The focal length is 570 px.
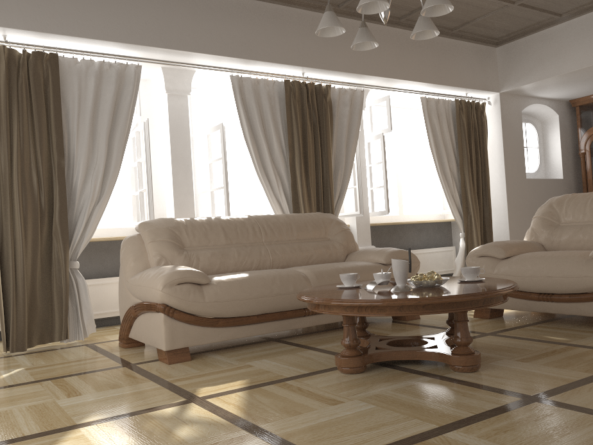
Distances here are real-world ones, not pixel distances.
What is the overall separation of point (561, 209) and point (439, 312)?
2.33m

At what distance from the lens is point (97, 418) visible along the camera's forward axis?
7.68 ft

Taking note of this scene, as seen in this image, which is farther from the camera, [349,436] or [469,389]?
[469,389]

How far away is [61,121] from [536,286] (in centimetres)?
361

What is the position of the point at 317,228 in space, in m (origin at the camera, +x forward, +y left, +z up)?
(4.69, -0.18, -0.05)

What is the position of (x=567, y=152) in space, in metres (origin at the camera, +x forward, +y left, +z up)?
(7.73, -3.67, 0.95)

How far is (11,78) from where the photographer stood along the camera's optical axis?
412 cm

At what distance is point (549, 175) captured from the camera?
7.81 metres

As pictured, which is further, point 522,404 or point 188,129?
point 188,129

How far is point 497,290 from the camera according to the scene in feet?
8.68

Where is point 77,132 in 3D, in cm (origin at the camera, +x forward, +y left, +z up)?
(441, 170, 70)

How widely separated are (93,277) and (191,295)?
2.12 meters

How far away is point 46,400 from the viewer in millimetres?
2677

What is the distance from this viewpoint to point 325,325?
437cm

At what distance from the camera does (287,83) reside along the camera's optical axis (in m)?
5.43

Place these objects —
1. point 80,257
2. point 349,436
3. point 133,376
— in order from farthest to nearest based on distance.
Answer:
1. point 80,257
2. point 133,376
3. point 349,436

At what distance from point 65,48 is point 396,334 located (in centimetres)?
323

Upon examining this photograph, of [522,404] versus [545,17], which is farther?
[545,17]

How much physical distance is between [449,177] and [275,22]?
2.77 m

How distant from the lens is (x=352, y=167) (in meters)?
5.89

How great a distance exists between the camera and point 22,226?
160 inches

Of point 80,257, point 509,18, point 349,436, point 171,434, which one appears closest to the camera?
point 349,436

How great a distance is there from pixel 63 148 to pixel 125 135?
0.52 meters
